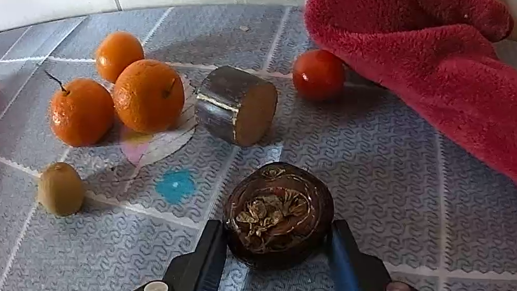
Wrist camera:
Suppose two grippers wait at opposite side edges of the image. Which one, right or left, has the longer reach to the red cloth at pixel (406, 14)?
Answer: Left.
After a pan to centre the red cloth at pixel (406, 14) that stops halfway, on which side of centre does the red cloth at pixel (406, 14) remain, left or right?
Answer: Right.
